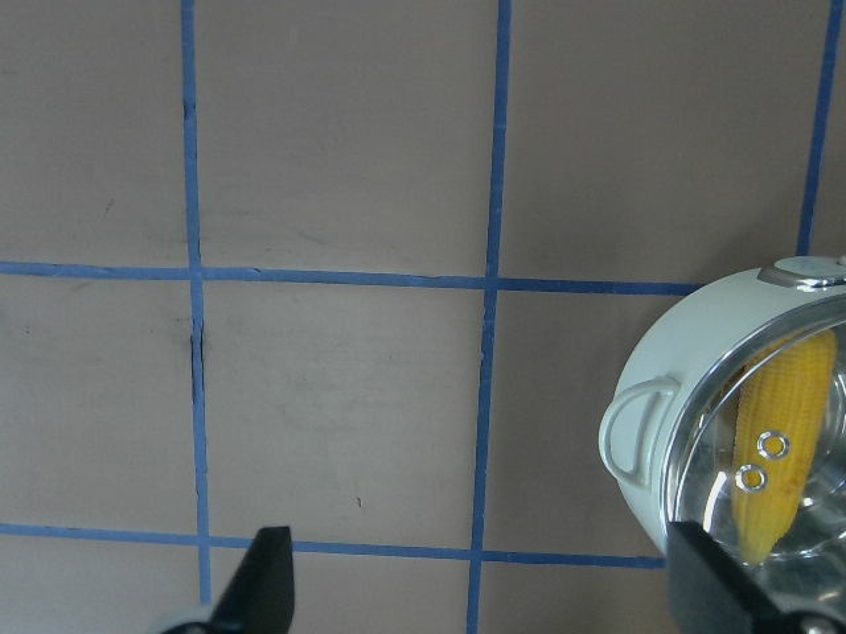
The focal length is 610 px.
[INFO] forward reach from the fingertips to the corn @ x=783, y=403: 9.5 inches
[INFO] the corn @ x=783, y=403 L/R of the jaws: Right
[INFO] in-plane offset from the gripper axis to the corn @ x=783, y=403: 8.8 inches to the right; 0.9 inches down
